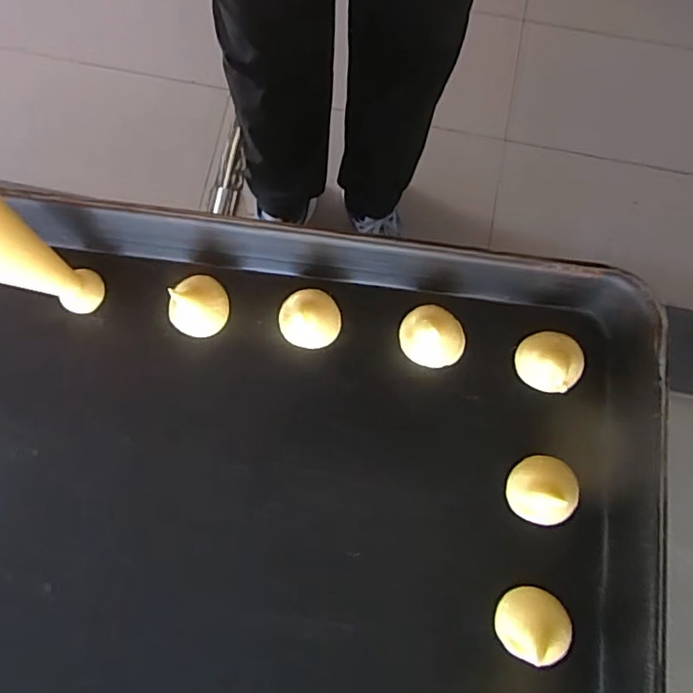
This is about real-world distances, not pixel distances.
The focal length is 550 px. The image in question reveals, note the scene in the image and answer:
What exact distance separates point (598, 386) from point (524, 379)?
0.124 ft

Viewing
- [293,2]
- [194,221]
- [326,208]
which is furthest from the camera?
[326,208]

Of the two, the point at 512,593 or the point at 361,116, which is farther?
the point at 361,116

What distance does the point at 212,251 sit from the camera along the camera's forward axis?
0.897 ft

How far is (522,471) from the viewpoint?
25.3 centimetres

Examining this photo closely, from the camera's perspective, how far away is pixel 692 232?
1.28 metres

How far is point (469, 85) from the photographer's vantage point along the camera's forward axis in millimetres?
1235

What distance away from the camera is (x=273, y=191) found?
0.99m

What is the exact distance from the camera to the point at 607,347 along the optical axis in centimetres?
26.8

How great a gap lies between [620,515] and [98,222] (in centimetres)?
27.5

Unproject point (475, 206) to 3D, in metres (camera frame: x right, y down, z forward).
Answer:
(0.283, -0.307, 1.212)

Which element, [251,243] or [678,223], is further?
[678,223]

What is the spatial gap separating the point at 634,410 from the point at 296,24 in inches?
24.39

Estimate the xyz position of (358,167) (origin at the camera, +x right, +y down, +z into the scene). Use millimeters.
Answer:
(23, -326, 1003)

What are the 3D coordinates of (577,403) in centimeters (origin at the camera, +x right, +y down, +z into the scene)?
(11.6, 2.9, 27.6)

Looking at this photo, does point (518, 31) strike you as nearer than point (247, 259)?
No

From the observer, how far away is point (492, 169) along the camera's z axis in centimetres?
119.7

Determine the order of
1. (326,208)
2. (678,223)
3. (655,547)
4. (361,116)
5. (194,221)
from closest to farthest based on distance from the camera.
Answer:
(655,547)
(194,221)
(361,116)
(326,208)
(678,223)

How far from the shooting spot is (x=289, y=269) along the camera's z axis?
0.28m

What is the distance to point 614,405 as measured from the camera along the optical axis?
26.0 cm

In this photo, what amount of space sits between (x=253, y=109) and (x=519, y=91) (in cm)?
73.8

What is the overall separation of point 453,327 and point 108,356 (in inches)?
15.73

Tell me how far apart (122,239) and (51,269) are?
39mm
